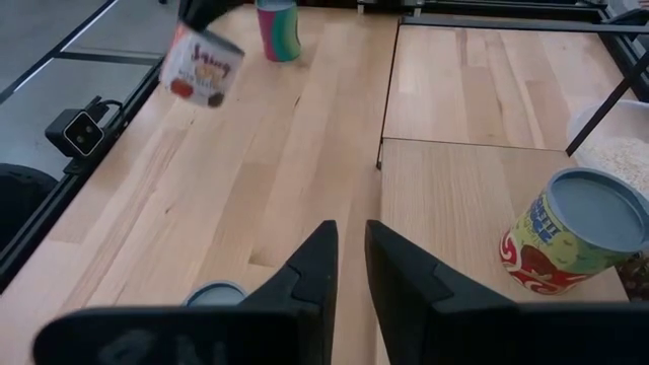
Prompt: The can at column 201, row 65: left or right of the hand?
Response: Left, judging by the image.

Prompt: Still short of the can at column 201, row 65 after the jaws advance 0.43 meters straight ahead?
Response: No.

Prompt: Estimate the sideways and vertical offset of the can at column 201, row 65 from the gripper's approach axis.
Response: Move the gripper 0.120 meters left and 0.050 meters up.

